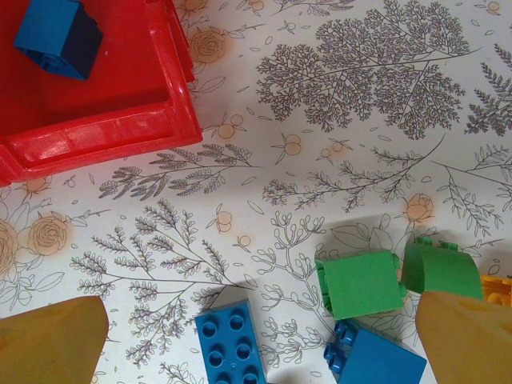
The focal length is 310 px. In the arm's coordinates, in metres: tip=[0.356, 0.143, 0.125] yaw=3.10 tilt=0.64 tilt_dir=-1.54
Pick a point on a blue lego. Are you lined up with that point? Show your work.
Blue lego: at (230, 340)
Going straight down, the gripper lands at: (269, 280)
Error right in the picture ≈ -0.023 m
Error up in the picture ≈ -0.031 m
Picture right, in the arm's axes = (cos(yaw), sin(yaw)) = (cos(3.10), sin(3.10)) = (-0.999, 0.042)
Picture up, in the arm's axes = (-sin(yaw), cos(yaw)) = (-0.042, -0.999)
Move = error right * picture right + error up * picture up = -0.023 * (-0.999, 0.042) + (-0.031) * (-0.042, -0.999) = (0.024, 0.030) m
Goal = tip + move = (0.356, 0.143) + (0.024, 0.030) = (0.380, 0.173) m
Distance to move = sqrt(0.024^2 + 0.030^2) = 0.038 m
Lined up (within 0.02 m)? 0.038 >= 0.02, so no
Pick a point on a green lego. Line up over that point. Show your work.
Green lego: at (359, 284)
Going straight down, the gripper lands at: (269, 280)
Error right in the picture ≈ 0.050 m
Error up in the picture ≈ 0.000 m
Picture right, in the arm's axes = (cos(yaw), sin(yaw)) = (cos(3.10), sin(3.10)) = (-0.999, 0.042)
Picture up, in the arm's axes = (-sin(yaw), cos(yaw)) = (-0.042, -0.999)
Move = error right * picture right + error up * picture up = 0.050 * (-0.999, 0.042) + 0.000 * (-0.042, -0.999) = (-0.050, 0.002) m
Goal = tip + move = (0.356, 0.143) + (-0.050, 0.002) = (0.306, 0.145) m
Distance to move = sqrt((-0.050)^2 + 0.002^2) = 0.050 m
Lined up already (within 0.02 m)? 0.050 >= 0.02, so no
